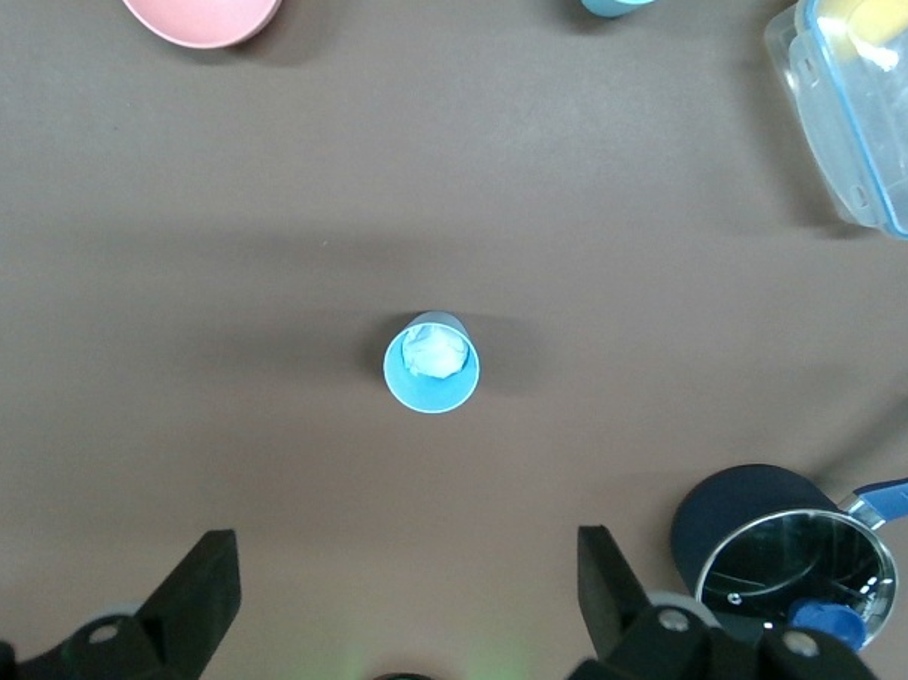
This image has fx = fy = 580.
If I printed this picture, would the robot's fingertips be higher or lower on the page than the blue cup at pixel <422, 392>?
lower
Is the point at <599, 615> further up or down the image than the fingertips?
down
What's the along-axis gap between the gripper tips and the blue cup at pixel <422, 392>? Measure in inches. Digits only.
13.3
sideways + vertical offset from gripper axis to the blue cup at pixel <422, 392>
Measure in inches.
0.3 left, then 1.5 down
